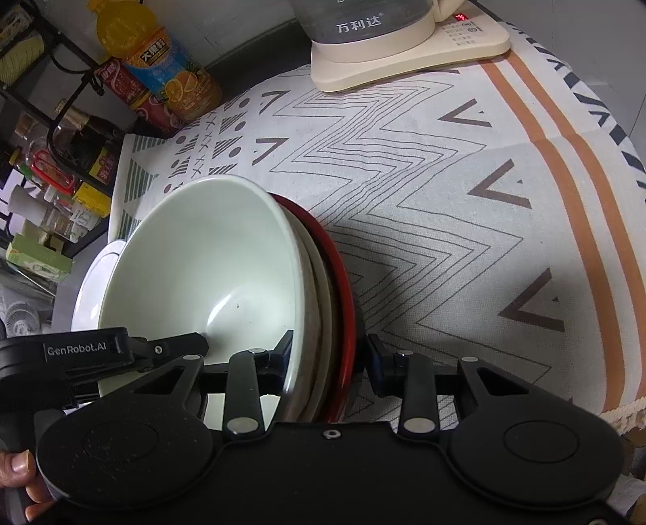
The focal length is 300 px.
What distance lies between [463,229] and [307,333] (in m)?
0.14

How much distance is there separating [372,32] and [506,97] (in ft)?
0.44

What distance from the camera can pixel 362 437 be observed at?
54 millimetres

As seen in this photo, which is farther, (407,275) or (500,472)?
(407,275)

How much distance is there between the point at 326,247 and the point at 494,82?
24.1cm

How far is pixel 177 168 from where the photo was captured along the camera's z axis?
357 millimetres

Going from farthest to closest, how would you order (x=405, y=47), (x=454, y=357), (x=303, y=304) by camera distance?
(x=405, y=47), (x=454, y=357), (x=303, y=304)

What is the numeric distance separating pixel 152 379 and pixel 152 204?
366 millimetres

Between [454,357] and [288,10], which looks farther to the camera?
[288,10]

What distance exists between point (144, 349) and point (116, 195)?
33.1 centimetres

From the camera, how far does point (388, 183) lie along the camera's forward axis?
0.21 metres

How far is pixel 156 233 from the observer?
5.83 inches

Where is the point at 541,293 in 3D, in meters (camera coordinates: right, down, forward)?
(0.126, 0.016, 0.148)

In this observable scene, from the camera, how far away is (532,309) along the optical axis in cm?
14.8

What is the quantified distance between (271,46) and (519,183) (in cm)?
38.5

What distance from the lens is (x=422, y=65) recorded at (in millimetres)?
232

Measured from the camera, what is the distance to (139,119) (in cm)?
38.4

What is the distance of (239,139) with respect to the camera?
317 mm

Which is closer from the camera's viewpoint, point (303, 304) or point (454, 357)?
point (303, 304)

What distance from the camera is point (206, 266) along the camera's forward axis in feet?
0.56

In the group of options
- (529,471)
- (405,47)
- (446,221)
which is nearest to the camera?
(529,471)

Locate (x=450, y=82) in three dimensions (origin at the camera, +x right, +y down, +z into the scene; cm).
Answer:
(11.1, -17.2, 22.7)

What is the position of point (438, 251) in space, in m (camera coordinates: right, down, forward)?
(0.068, -0.009, 0.183)
